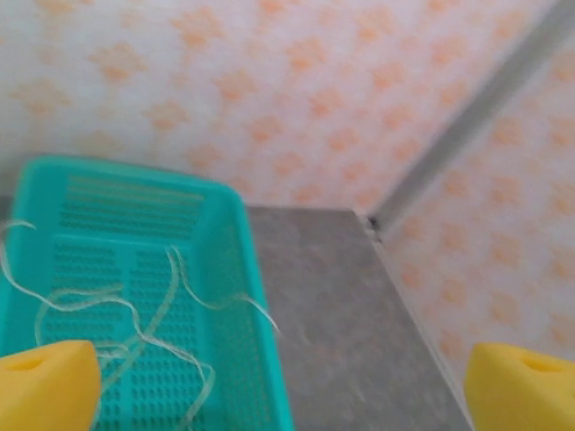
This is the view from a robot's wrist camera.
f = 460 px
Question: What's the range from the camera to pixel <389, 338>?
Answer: 71.5 cm

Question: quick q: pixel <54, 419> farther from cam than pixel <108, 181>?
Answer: no

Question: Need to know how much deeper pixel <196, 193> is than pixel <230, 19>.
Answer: 10.6 cm

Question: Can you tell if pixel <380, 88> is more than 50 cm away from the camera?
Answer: yes

